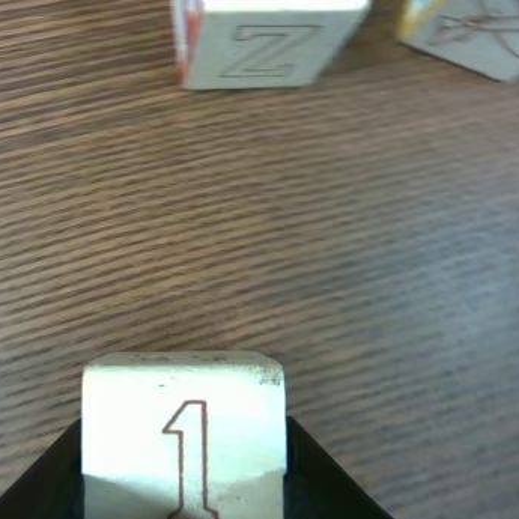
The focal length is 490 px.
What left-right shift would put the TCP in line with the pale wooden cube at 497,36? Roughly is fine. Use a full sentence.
Measured sideways from the fingers, the position of the pale wooden cube at 497,36 is 0.07 m to the right.
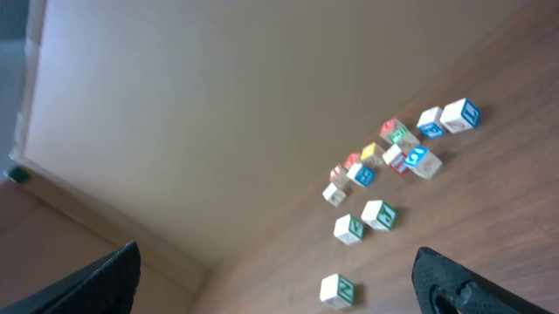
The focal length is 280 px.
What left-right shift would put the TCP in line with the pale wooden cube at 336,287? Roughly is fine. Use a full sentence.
Measured sideways from the fingers, the position of the pale wooden cube at 336,287 is 0.07 m to the right.
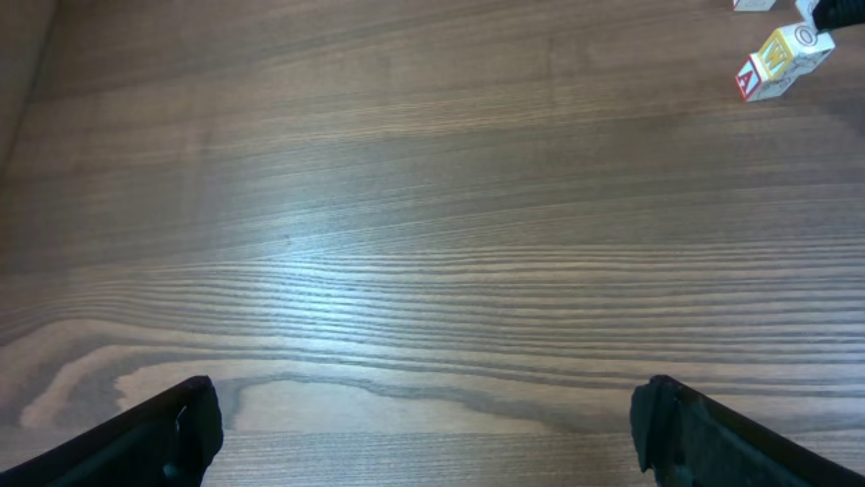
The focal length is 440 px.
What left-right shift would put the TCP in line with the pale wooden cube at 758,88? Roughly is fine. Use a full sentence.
Measured sideways from the fingers, the position of the pale wooden cube at 758,88 is 0.28 m to the right.
